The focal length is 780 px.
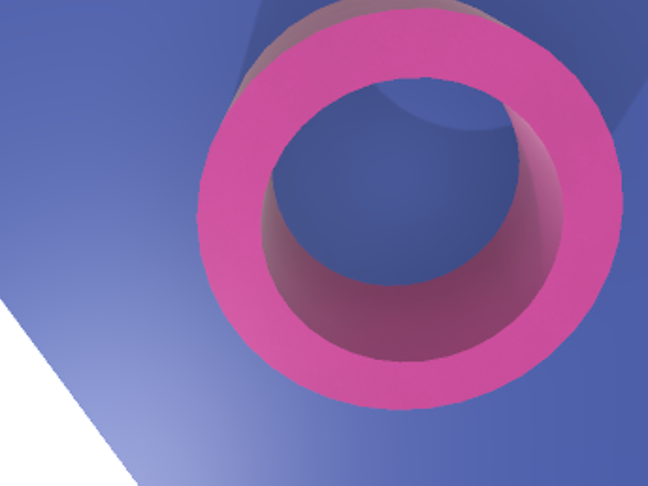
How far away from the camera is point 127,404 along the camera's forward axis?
270 mm

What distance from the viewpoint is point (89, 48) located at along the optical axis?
0.741ft

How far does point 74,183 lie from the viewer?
0.241 meters

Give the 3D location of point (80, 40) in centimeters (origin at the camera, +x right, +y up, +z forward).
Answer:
(-6.7, 5.6, 22.5)

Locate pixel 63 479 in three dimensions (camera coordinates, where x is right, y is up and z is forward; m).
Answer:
(-0.091, -0.083, 0.282)

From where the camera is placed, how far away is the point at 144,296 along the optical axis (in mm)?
255

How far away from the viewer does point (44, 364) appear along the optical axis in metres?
0.264

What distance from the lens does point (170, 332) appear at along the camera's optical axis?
0.260 m

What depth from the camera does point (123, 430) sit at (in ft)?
0.899

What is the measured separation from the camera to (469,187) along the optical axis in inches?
9.50

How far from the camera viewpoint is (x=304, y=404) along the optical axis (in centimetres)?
27.1
